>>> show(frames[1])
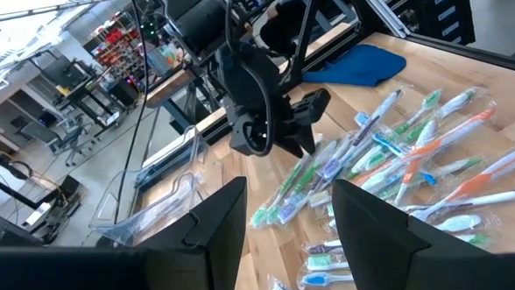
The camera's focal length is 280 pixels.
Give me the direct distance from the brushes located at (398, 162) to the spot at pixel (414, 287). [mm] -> about 320 mm
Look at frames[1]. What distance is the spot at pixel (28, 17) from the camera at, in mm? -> about 4732 mm
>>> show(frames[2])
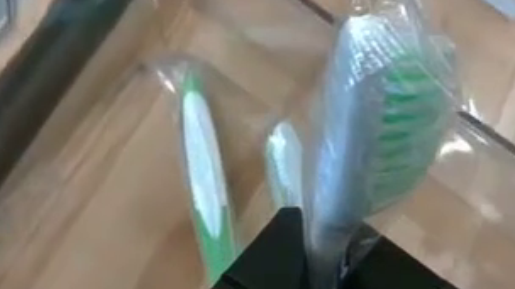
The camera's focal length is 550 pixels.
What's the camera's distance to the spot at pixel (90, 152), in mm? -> about 232 mm
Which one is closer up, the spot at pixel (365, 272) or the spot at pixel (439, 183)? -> the spot at pixel (365, 272)
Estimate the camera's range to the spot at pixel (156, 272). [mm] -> about 220 mm
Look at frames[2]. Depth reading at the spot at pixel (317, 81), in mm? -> about 243 mm
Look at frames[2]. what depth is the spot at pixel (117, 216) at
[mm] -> about 226 mm
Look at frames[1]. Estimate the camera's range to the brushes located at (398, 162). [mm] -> about 345 mm
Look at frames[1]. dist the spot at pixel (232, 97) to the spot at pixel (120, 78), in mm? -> about 5916 mm
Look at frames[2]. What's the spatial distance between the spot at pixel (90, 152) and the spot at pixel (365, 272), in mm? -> about 177 mm
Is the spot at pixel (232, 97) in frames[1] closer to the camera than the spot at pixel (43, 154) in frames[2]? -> no
